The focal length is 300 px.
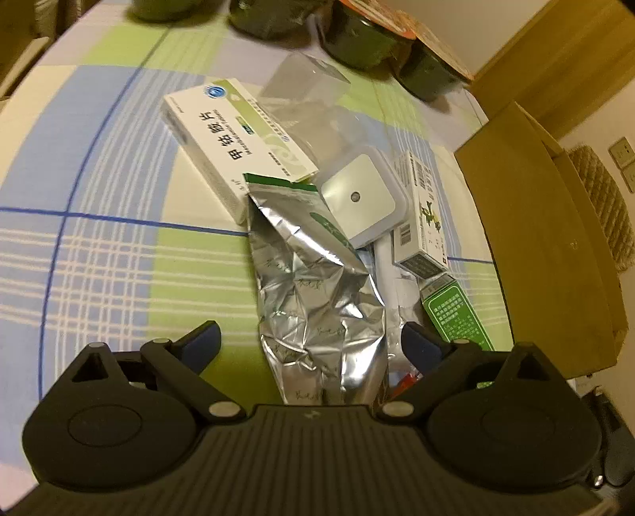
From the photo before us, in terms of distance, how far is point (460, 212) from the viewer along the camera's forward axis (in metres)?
0.33

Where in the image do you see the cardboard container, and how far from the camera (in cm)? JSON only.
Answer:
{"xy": [548, 238], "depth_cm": 25.2}

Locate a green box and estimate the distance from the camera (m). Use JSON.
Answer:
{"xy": [455, 314], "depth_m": 0.192}

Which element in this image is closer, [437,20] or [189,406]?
[189,406]

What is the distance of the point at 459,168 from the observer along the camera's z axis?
37.8 cm

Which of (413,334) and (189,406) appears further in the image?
(413,334)

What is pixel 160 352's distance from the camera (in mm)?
82

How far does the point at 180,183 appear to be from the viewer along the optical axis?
0.19 m

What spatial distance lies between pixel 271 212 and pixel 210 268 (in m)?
0.06

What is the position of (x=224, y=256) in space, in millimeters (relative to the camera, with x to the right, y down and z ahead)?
(-59, 1, 189)

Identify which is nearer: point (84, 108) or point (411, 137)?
point (84, 108)

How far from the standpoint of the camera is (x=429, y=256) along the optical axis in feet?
0.71

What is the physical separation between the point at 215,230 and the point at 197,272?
32 millimetres

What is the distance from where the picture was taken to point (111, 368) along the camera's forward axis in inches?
2.70

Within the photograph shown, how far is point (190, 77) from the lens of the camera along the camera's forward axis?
0.23m

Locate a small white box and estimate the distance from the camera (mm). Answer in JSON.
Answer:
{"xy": [425, 213], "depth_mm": 238}

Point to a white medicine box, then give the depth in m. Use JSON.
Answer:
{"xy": [233, 147], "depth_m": 0.195}

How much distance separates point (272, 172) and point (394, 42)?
0.923 ft

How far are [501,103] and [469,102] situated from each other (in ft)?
0.57

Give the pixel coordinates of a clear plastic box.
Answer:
(302,90)

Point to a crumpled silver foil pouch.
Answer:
[318,317]

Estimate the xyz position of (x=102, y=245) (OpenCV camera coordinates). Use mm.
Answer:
(-134, -6, 154)

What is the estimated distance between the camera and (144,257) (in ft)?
0.54
